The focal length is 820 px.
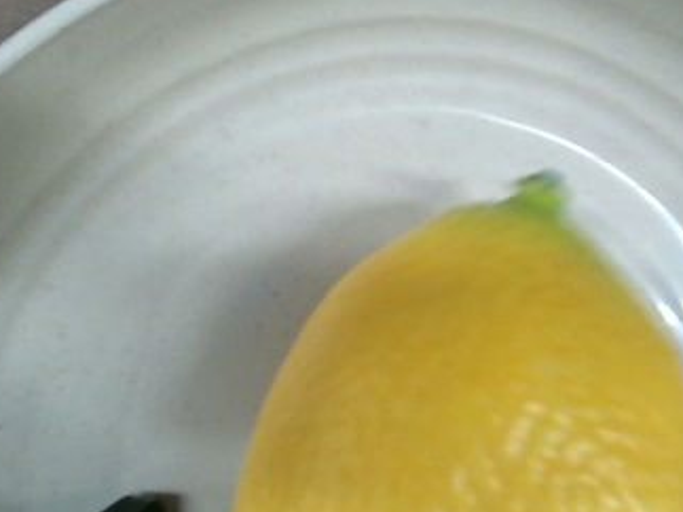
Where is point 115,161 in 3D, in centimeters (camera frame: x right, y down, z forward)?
(-3.3, -1.4, 12.7)

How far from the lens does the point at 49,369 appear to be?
131 millimetres

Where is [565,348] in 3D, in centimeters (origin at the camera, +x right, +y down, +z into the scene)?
(2.6, 1.0, 9.2)

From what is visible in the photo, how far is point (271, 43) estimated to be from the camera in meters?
0.126

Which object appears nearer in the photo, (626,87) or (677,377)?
(677,377)

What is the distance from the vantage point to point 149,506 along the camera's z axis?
0.133 meters

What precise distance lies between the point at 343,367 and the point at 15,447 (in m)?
0.060

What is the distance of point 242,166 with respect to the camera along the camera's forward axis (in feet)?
0.434

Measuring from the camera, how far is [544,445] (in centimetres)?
8.7

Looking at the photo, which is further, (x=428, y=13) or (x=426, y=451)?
(x=428, y=13)

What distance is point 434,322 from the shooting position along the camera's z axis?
0.312ft

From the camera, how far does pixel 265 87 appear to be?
0.423 feet

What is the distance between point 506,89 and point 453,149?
1.3 centimetres

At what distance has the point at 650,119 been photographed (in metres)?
0.135

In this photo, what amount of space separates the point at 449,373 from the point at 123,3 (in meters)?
0.069

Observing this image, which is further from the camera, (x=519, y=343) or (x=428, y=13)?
(x=428, y=13)

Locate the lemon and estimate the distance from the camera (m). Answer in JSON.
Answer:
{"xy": [462, 474], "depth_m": 0.088}

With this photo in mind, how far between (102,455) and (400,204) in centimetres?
6.1
